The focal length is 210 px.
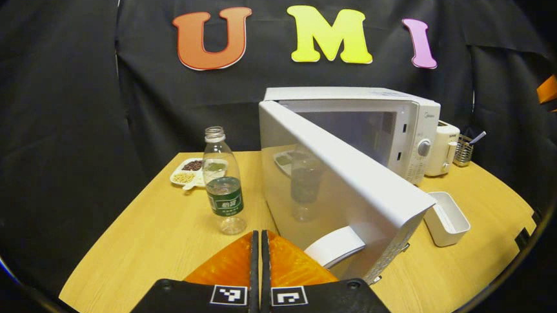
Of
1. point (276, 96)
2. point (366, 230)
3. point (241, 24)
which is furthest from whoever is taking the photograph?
point (241, 24)

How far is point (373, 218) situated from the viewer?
100 mm

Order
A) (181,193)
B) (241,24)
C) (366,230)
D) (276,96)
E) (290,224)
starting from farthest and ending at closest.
(241,24) > (181,193) > (276,96) > (290,224) > (366,230)

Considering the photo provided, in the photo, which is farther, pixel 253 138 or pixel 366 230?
pixel 253 138

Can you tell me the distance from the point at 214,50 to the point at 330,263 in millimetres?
767

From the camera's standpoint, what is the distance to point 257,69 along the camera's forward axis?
0.675 meters

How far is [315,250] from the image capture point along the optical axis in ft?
0.374

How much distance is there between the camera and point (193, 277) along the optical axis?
0.262 feet

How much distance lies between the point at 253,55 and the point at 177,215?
0.631 m

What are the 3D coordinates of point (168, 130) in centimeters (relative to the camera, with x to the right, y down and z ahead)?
(-42.5, -10.8, 70.8)

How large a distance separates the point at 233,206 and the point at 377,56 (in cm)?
82.0

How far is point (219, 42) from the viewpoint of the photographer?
2.011 ft

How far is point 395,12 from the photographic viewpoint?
1.947 ft

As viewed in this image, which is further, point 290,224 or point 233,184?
point 233,184

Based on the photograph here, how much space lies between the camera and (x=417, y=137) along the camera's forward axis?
372 millimetres

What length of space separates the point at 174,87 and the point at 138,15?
41.0 centimetres

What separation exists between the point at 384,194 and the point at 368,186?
0.039ft

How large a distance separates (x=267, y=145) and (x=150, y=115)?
1.961ft

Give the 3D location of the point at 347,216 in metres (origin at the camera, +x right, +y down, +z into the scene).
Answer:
(0.045, 0.045, 0.125)

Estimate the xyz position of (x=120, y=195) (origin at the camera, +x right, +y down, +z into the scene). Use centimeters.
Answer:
(-61.1, 18.6, 61.9)

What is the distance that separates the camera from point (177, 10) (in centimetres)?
52.1

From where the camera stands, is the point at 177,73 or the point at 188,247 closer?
the point at 188,247

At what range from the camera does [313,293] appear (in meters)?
0.066
